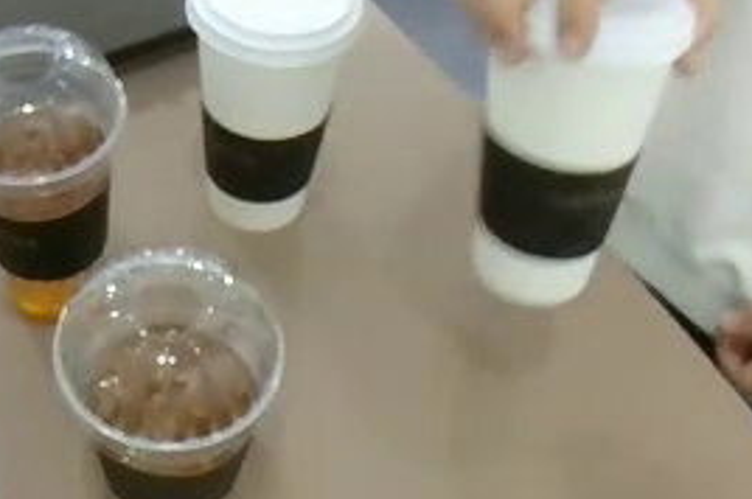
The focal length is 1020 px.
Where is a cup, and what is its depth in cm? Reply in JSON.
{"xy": [169, 354], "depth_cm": 38.4}
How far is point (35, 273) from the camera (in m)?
0.514
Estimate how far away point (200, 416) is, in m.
0.384
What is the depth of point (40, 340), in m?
0.563
